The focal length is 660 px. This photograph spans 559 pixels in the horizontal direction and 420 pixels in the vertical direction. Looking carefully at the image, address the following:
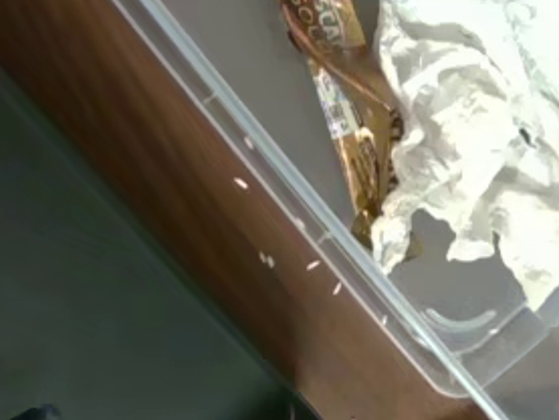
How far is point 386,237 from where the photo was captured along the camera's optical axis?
277 millimetres

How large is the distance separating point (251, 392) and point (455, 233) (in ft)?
0.424

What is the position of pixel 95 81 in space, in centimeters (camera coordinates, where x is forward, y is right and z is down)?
(30.7, -7.9, -5.7)

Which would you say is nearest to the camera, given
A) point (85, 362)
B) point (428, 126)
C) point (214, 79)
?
point (214, 79)

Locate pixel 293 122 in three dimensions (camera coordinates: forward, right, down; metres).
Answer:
(0.318, 0.008, -0.042)

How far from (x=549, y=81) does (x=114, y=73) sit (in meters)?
0.212

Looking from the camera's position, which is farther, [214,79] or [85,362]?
[85,362]

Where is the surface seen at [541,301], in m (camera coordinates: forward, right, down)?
(0.332, 0.139, 0.049)

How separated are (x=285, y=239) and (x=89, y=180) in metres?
0.092

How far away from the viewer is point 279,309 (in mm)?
328

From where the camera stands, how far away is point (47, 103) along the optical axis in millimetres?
305

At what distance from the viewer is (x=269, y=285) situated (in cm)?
32.6

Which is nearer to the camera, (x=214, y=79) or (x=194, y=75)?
(x=214, y=79)

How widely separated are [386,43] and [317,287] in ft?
0.405

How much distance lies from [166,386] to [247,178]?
0.105 metres

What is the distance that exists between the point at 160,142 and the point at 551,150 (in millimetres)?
193

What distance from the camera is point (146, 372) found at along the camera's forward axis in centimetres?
32.0

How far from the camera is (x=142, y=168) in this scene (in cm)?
31.3

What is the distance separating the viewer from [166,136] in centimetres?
31.3

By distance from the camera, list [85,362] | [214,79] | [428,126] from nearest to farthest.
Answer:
[214,79], [428,126], [85,362]

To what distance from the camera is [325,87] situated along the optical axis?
0.304m

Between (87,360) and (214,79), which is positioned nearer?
(214,79)

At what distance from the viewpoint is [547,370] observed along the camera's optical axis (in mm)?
313
